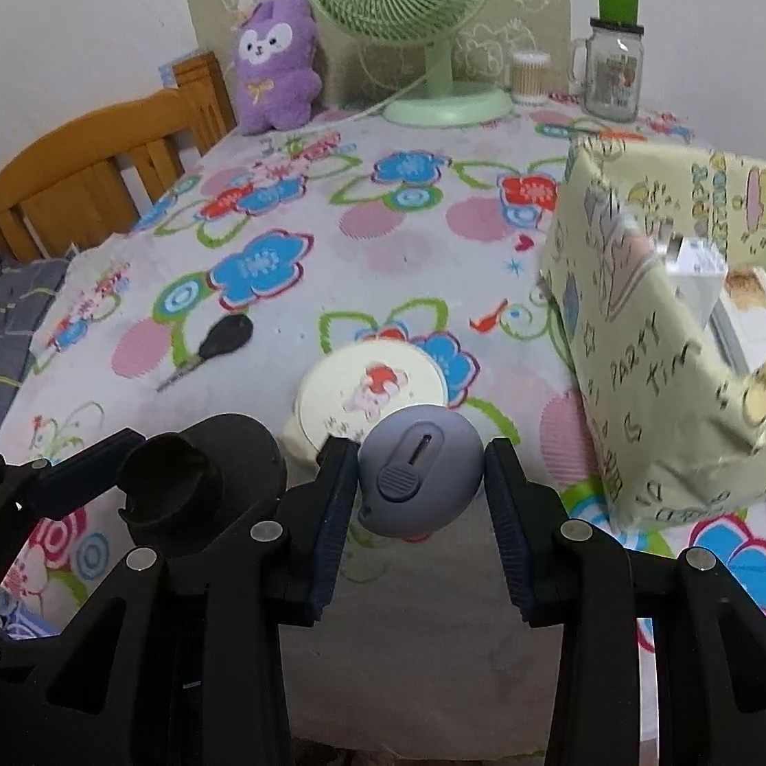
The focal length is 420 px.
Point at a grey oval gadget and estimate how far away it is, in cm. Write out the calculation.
Pixel: (421, 460)
Opposite edges: (420, 405), (420, 535)
Size in the image = 535 - 405 = 130 px
Actual size ≈ 3.9 cm
Depth = focal length × actual size / size in the image = 420 × 3.9 / 130 = 12.6 cm
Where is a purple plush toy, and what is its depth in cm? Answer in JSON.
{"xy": [276, 79], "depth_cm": 47.4}
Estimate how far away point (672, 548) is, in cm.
13.9
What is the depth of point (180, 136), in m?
0.614
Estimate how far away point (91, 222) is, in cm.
71.3
